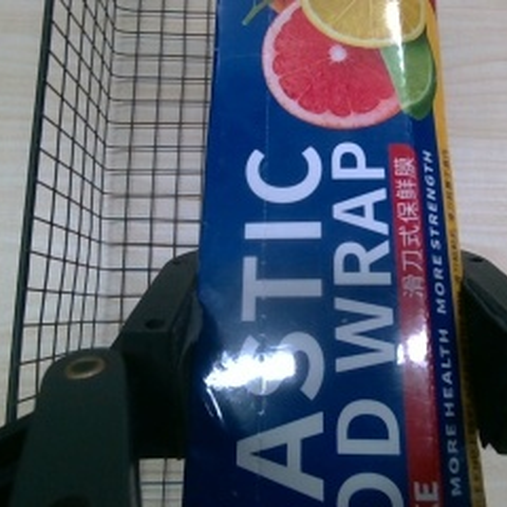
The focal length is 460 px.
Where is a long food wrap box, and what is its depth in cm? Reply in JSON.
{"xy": [330, 425], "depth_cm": 7.5}
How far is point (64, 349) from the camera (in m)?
0.227
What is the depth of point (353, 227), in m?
0.086
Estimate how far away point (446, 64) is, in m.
0.256
